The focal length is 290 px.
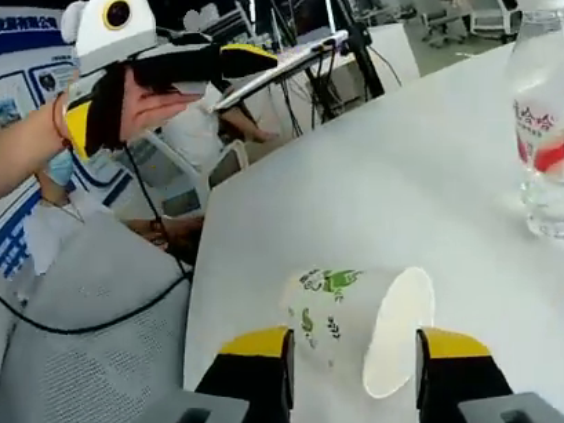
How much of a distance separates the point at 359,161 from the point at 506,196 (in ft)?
0.661

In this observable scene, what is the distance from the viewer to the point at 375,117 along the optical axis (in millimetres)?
447

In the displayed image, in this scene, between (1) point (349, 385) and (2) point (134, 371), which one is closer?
(1) point (349, 385)

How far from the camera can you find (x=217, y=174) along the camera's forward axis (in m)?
1.380

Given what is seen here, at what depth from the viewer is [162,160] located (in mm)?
1285

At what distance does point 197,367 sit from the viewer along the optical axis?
0.789 feet

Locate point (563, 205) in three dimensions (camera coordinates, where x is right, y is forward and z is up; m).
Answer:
(0.167, 0.114, 0.001)

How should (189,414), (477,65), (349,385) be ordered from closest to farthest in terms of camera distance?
(189,414), (349,385), (477,65)

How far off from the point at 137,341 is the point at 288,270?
0.583 ft

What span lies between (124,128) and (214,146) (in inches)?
45.75

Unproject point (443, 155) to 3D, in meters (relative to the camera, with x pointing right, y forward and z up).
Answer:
(0.175, 0.280, 0.063)

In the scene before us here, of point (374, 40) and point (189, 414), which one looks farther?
point (374, 40)

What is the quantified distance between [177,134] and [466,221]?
4.020 ft

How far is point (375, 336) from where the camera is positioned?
118 mm

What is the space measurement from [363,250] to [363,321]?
0.125 meters

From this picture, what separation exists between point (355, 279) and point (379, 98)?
0.473m

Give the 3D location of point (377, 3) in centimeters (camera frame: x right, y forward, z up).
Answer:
(146.0, 395.2, 368.5)

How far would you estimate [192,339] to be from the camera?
273 mm

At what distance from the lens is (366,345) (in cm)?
11.9

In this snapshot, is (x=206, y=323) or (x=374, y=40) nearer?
(x=206, y=323)

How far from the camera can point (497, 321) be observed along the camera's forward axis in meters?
0.130

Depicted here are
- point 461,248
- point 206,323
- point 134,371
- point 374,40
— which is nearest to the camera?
point 461,248

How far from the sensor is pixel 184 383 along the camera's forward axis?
0.759 ft
